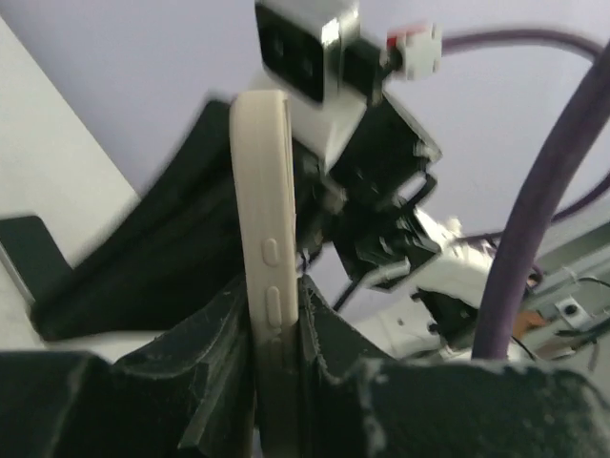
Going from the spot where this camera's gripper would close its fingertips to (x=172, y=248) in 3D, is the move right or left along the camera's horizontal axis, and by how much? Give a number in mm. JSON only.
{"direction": "left", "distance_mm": 44}

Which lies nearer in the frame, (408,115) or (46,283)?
(408,115)

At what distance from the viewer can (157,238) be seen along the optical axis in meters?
0.169

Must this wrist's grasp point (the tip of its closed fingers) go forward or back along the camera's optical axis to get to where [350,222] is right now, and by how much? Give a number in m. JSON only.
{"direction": "forward", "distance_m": 0.139}

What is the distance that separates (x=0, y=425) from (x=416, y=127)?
23.8 cm

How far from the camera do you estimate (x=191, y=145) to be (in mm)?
185

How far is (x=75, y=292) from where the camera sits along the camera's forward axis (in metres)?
0.157

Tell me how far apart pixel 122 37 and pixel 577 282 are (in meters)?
0.935

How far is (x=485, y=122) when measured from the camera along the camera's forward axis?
786 millimetres

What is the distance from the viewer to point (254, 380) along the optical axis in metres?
0.105

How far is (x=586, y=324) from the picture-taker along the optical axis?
2.399ft

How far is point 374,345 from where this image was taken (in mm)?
83

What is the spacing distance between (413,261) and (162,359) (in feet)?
0.878

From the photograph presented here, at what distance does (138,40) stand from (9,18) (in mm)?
222

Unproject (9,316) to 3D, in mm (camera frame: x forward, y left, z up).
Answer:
(385, 288, -85)

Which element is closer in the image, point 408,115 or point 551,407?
point 551,407

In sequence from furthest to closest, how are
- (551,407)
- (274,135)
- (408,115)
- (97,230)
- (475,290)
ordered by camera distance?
(97,230) > (475,290) > (408,115) > (274,135) > (551,407)

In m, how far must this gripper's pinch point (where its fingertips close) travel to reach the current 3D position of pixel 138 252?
0.060

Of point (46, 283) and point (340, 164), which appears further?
point (46, 283)

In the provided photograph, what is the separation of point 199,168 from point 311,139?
53mm

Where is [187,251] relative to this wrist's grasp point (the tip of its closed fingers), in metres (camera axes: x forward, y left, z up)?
(0.018, 0.037, 0.010)

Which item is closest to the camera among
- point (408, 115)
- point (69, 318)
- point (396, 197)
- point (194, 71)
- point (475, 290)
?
point (69, 318)

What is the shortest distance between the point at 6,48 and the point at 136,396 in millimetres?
769

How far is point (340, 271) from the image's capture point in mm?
795

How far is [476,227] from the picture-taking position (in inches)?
34.14

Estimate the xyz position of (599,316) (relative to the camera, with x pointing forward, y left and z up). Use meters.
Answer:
(0.736, -0.517, -0.154)

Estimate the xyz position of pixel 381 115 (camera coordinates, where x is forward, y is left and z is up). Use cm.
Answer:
(23.4, -4.3, 6.3)
